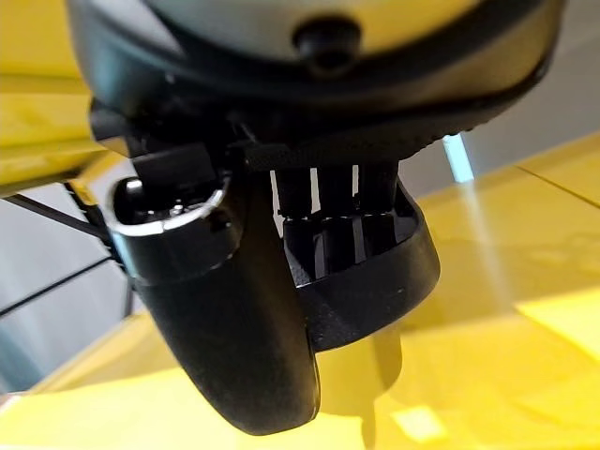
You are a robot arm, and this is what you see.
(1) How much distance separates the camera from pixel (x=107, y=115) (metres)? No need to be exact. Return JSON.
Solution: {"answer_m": 0.06}
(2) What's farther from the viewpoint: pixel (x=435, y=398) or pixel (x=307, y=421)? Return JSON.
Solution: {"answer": "pixel (x=435, y=398)"}
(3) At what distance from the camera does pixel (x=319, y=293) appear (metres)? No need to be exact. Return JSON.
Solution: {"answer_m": 0.09}
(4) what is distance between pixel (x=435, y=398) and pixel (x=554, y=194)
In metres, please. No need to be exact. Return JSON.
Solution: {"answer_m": 0.27}
